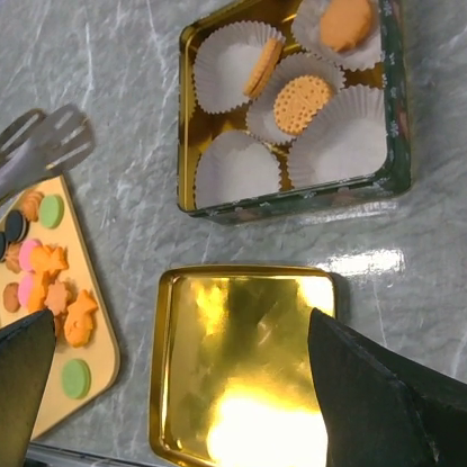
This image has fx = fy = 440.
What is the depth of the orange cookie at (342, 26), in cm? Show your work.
Real span ~ 3.9 cm
Endpoints: (320, 26), (371, 26)
Span in pixels = 371 - 320 = 51 px
Distance from the camera = focal length * real span / span in pixels = 440 * 3.9 / 51 = 33.6 cm
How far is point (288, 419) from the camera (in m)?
0.339
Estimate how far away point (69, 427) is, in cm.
51.2
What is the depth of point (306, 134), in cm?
32.1
